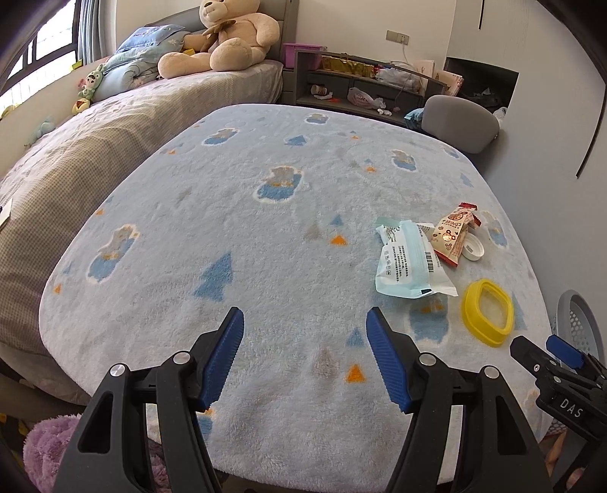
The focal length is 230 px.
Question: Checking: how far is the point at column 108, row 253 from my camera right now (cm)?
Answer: I'd estimate 19.9 centimetres.

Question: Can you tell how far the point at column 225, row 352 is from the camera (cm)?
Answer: The point at column 225, row 352 sits about 8.9 centimetres away.

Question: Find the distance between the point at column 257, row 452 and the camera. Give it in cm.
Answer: It's roughly 11.3 centimetres from the lens.

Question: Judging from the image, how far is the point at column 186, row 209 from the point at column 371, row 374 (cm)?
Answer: Roughly 25.7 centimetres in a straight line.

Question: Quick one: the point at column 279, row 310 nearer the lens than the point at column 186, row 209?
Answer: yes

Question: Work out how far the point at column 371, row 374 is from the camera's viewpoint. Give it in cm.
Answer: Approximately 15.5 centimetres.

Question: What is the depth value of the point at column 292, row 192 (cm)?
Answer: 28.1 centimetres, roughly.

